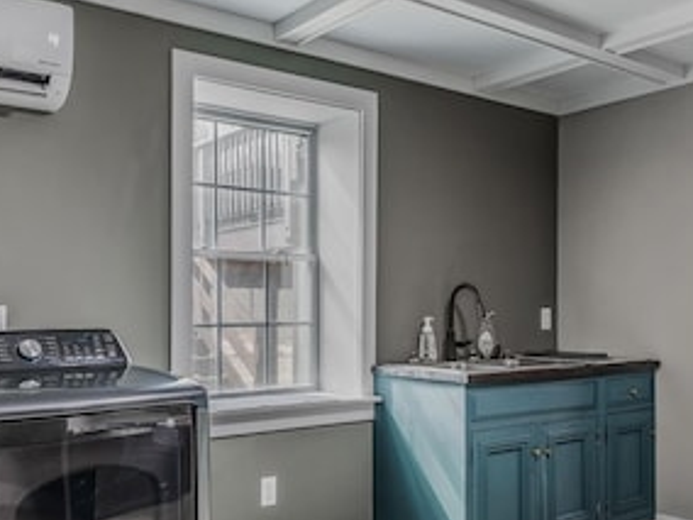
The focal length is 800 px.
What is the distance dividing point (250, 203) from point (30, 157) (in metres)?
1.12

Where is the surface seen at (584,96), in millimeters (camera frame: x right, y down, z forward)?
(1272, -860, 4415)

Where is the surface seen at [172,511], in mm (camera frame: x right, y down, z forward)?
(-483, 699, 2171)

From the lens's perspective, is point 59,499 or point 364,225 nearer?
point 59,499

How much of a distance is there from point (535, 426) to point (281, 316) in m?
1.25

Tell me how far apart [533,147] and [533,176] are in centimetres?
16

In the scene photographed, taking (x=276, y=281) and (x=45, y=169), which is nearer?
(x=45, y=169)

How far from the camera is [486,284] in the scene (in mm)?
4167

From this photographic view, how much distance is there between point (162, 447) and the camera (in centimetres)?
217

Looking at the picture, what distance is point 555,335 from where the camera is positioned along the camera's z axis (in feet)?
14.8

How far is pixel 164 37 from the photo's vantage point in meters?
3.12

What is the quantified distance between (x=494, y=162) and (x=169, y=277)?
196 centimetres

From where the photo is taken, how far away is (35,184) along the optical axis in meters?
2.77

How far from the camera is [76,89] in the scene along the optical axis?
2.89m

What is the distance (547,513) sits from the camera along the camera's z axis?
3.51m

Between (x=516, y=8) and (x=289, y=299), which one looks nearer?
(x=516, y=8)

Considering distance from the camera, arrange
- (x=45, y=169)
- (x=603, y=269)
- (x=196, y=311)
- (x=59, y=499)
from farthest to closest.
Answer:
(x=603, y=269) → (x=196, y=311) → (x=45, y=169) → (x=59, y=499)

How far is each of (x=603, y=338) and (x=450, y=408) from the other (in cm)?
139

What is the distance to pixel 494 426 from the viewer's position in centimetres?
334

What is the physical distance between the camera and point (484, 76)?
13.4 feet

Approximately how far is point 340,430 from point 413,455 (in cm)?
34

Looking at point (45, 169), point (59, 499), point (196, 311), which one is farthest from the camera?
point (196, 311)

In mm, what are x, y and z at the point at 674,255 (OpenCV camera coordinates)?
(1624, -13, 4027)
